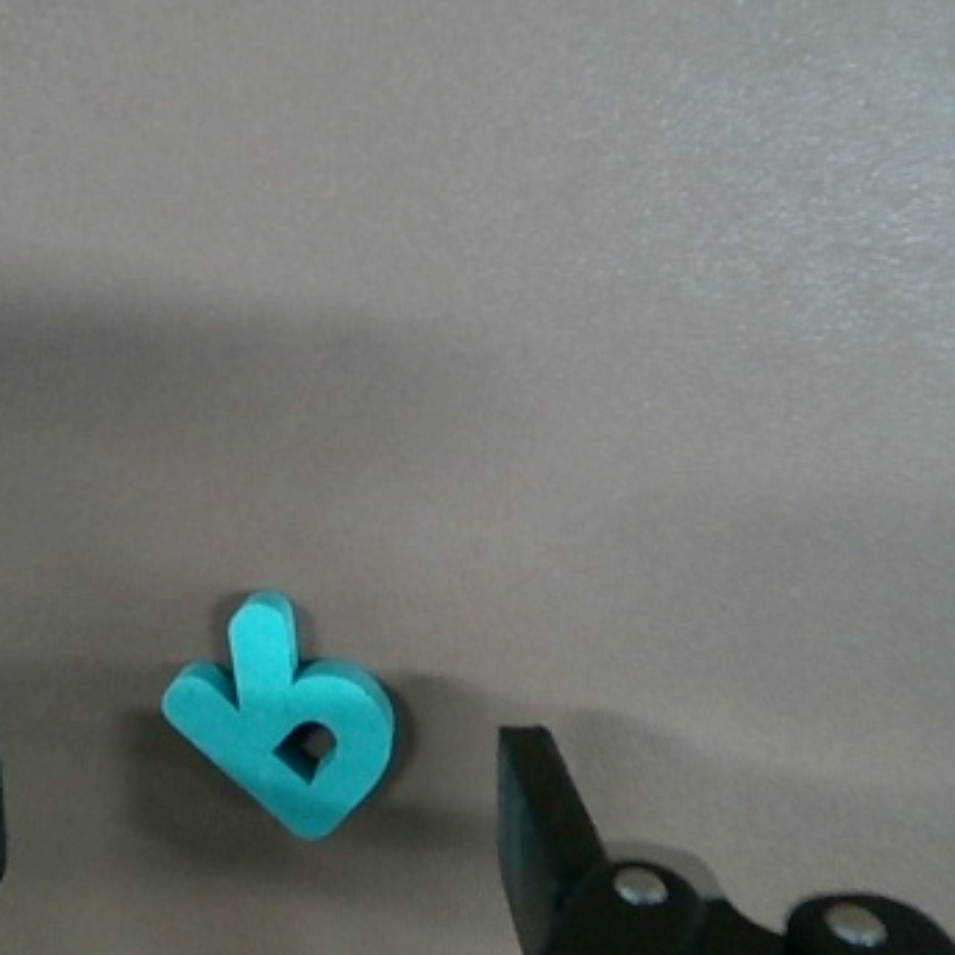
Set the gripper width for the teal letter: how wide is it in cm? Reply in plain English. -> The true width of the teal letter is 3.0 cm.
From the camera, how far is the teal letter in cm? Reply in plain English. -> From where the picture was taken, the teal letter is about 16.9 cm away.
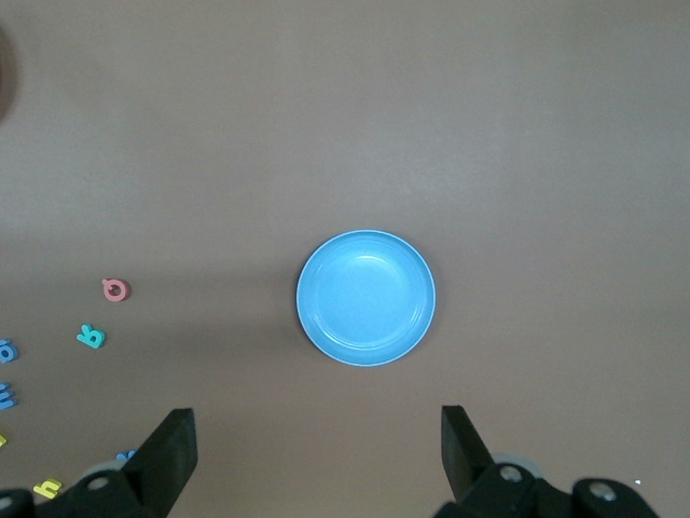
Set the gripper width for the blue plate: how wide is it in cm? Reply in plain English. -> The true width of the blue plate is 19.9 cm.
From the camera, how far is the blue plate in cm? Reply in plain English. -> From where the picture was taken, the blue plate is about 61.4 cm away.
